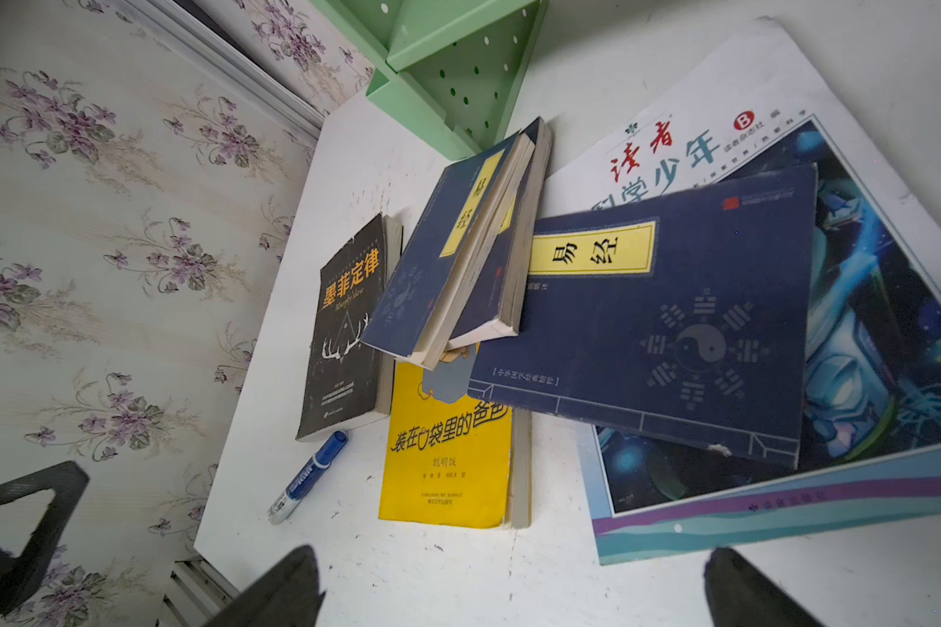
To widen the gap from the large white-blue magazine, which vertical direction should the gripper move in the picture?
down
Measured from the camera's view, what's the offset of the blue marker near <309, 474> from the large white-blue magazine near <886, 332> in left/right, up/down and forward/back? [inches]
14.2 left, then 5.2 down, then 9.3 forward
